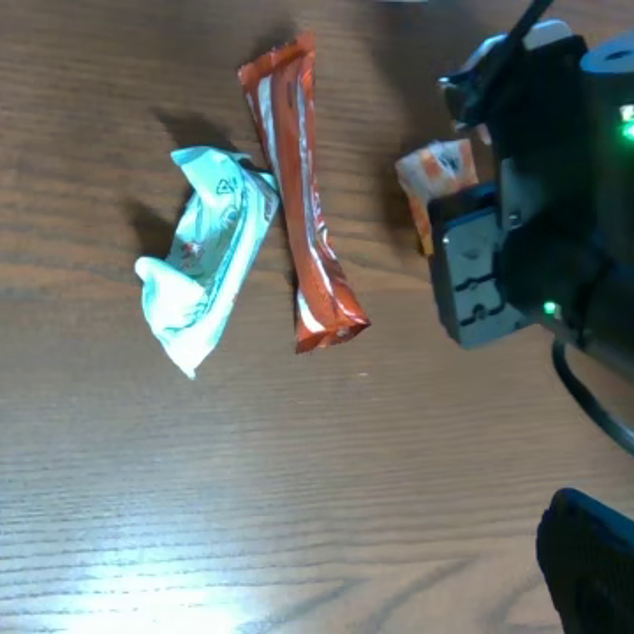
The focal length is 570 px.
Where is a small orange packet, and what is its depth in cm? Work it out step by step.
Pixel: (277, 78)
Opposite edges: (275, 49), (331, 343)
Span in the image = √((331 − 275)² + (343 − 49)²) = 299 px
Actual span ≈ 17.3 cm
Distance from the camera = focal length × actual span / span in the image = 570 × 17.3 / 299 = 33.0 cm
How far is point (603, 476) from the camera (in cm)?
40.9
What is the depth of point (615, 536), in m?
0.08
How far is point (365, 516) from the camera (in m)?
0.36
